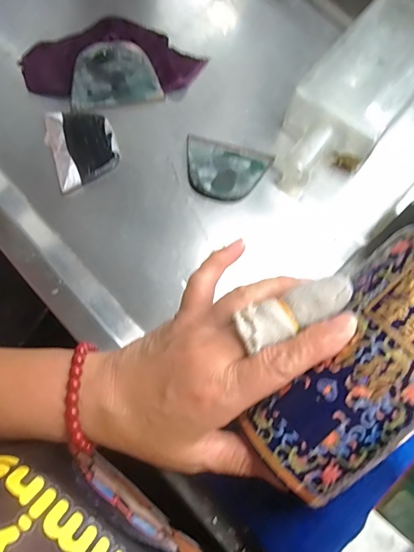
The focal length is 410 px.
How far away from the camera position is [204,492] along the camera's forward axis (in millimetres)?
284

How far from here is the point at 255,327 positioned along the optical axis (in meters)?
0.214

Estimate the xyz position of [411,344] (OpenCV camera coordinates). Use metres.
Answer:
(0.102, 0.034, 0.204)

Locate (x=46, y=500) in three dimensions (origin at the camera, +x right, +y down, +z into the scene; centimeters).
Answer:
(-8.1, 11.3, 20.5)

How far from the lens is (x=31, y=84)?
40.9 cm

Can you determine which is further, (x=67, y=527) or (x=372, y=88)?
(x=372, y=88)

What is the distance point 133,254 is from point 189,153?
4.39 inches

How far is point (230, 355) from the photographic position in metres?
0.217

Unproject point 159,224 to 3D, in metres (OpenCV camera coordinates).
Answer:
(-0.043, -0.047, 0.371)

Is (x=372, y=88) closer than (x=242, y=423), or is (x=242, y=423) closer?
(x=242, y=423)

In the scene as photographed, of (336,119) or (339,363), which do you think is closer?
(339,363)

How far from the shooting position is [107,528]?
0.210m

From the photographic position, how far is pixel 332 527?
25.4cm

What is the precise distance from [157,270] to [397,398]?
0.706ft

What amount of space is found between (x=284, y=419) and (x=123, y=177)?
0.268m

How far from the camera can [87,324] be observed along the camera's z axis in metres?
0.333

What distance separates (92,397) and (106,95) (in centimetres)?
29.8

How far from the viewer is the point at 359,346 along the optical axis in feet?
0.693

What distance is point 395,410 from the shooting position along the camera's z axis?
0.206 meters

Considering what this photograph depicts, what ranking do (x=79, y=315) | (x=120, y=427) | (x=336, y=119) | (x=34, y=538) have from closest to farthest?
(x=34, y=538)
(x=120, y=427)
(x=79, y=315)
(x=336, y=119)

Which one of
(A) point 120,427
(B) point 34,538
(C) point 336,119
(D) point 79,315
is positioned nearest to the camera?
(B) point 34,538

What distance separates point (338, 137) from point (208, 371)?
265mm
